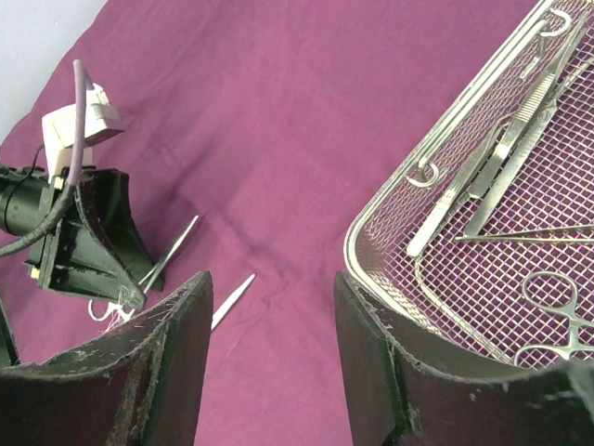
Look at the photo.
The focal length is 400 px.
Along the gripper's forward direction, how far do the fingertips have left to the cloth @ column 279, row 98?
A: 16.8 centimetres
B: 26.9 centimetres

B

